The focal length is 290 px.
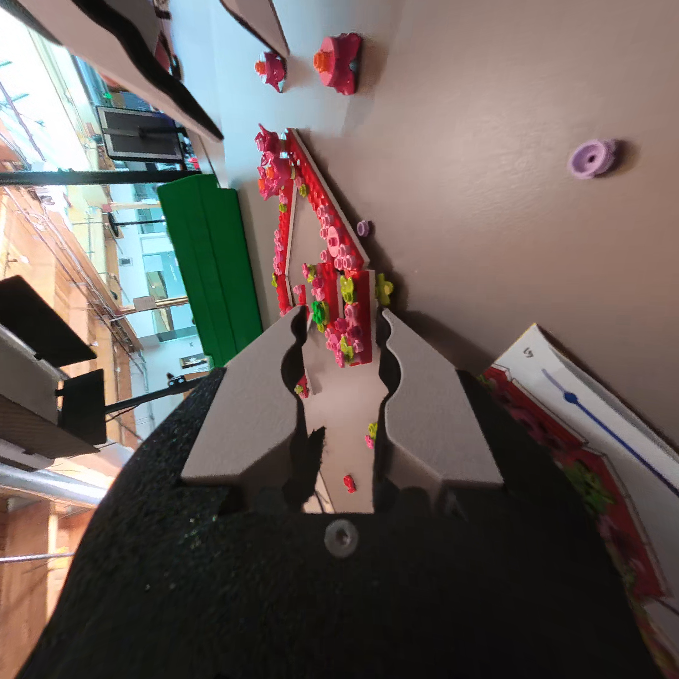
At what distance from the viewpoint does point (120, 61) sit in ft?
0.404

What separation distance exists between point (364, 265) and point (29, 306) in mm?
638

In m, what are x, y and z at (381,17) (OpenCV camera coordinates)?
(0.016, -0.122, 0.109)

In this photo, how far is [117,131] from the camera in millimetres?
1327

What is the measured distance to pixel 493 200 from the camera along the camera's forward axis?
8.7cm

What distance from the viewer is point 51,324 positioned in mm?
525

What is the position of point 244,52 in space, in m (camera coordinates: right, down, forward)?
(-0.085, -0.255, 0.254)

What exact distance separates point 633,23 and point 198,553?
12.5cm

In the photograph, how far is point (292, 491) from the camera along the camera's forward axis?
318mm

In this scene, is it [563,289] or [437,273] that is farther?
[437,273]

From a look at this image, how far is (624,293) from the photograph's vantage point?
6.6cm

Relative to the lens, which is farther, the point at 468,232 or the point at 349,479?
the point at 349,479

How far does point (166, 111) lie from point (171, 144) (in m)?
1.700

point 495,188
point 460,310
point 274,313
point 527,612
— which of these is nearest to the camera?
point 527,612

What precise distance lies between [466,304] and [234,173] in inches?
16.95

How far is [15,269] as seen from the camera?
4.581 meters

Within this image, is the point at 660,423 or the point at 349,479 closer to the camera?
the point at 660,423

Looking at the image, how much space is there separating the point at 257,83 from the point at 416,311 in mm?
255

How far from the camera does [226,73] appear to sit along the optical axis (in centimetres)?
32.1

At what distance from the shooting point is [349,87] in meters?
0.129

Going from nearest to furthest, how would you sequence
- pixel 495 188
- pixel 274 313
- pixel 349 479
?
pixel 495 188, pixel 349 479, pixel 274 313

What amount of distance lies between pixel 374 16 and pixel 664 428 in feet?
0.538

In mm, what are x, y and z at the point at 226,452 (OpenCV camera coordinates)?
(-26, 27, 68)
